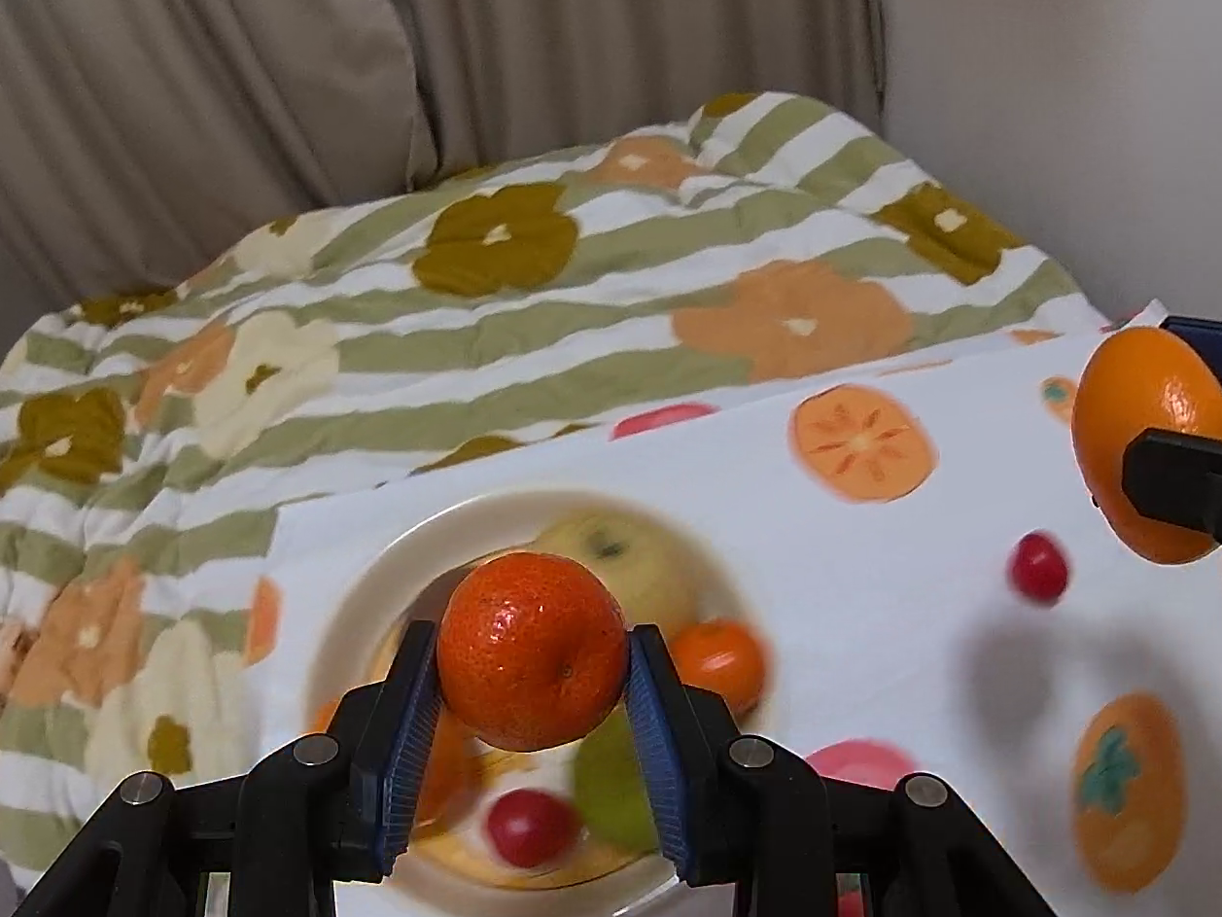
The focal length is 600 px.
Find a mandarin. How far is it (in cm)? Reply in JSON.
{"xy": [534, 651], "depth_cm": 10.1}
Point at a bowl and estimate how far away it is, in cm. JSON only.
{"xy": [347, 631], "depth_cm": 26.2}
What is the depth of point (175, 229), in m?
1.118
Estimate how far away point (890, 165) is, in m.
0.755
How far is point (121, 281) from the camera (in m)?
1.137
